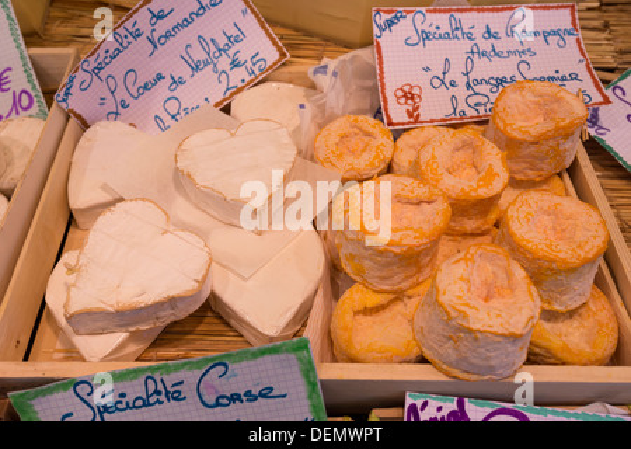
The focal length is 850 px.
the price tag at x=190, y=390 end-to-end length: 176 mm
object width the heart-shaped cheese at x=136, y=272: 97 mm
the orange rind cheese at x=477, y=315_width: 79 mm
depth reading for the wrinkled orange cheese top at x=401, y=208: 522 mm
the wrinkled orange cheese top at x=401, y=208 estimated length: 70 mm
